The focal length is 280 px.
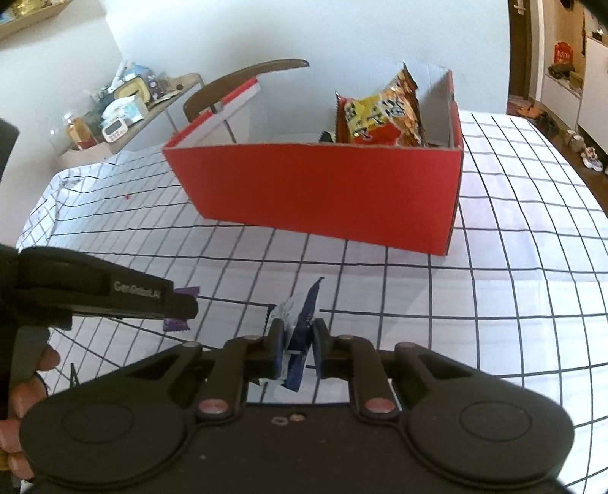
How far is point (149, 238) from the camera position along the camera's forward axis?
0.343m

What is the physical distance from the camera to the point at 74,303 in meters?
0.077

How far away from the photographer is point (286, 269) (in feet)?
0.831

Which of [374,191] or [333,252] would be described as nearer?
[374,191]

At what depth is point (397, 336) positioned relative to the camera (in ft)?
0.624

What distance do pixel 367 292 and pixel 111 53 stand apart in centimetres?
140.5

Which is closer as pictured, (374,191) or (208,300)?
(374,191)

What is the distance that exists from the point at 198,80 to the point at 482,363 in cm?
126.0

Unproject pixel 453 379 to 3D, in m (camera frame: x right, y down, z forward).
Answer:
(0.041, 0.032, 0.062)

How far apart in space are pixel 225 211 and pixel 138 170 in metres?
0.362

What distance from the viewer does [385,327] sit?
7.76 inches

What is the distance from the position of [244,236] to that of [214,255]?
3.8cm

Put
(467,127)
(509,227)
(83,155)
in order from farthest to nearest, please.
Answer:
(83,155) → (467,127) → (509,227)

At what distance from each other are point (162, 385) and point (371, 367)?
0.187 feet

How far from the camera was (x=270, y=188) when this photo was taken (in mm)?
234

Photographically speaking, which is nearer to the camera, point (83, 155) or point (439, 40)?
point (83, 155)

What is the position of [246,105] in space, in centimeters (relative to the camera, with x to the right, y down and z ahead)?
(-7.3, -21.4, 34.8)

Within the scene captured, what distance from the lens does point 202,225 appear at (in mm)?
325

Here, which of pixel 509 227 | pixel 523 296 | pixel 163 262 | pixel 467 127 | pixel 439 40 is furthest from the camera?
pixel 439 40

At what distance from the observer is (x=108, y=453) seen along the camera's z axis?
1.35 inches

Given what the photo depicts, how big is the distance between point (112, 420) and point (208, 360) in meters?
0.039

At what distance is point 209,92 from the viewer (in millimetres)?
776

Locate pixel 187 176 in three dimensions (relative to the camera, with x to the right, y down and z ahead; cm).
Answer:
(-11.4, -8.5, 26.9)
